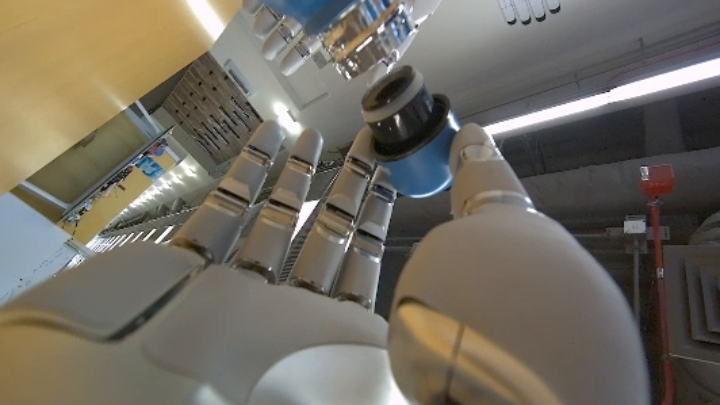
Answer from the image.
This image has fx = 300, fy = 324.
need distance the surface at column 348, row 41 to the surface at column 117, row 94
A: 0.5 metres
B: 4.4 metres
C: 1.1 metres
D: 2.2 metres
C
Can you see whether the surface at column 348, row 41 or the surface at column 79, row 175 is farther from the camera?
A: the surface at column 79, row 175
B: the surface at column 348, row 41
A
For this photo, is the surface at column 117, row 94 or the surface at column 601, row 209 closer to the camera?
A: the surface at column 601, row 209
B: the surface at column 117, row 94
B
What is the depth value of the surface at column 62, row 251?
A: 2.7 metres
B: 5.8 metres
A
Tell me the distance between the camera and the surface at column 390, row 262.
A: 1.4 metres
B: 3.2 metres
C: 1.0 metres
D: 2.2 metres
B
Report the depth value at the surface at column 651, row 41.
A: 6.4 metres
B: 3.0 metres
B
